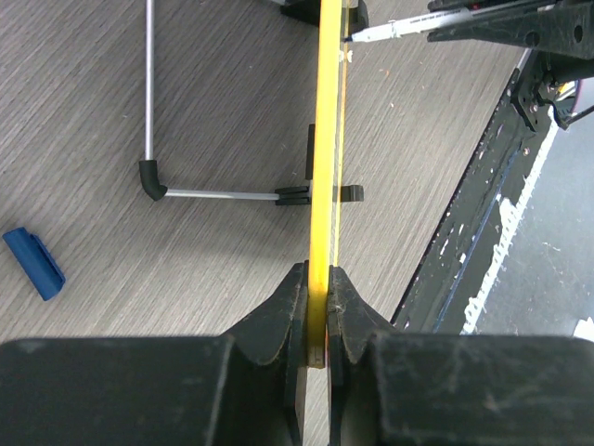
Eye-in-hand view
The depth of the spot at (186, 297) is 28 centimetres.
Of the spot at (167, 108) and the spot at (337, 30), the camera is closer to the spot at (337, 30).
Measured in 3D, the distance from the spot at (186, 297) to the spot at (167, 108) is 13 centimetres.
Given the spot at (557, 145) and the spot at (247, 243), the farther one from the lens is the spot at (557, 145).
The direct distance between the spot at (457, 205) and the spot at (247, 243) works out to 26 centimetres.
Between the spot at (498, 285) and the spot at (557, 145), the distance is 23 centimetres.
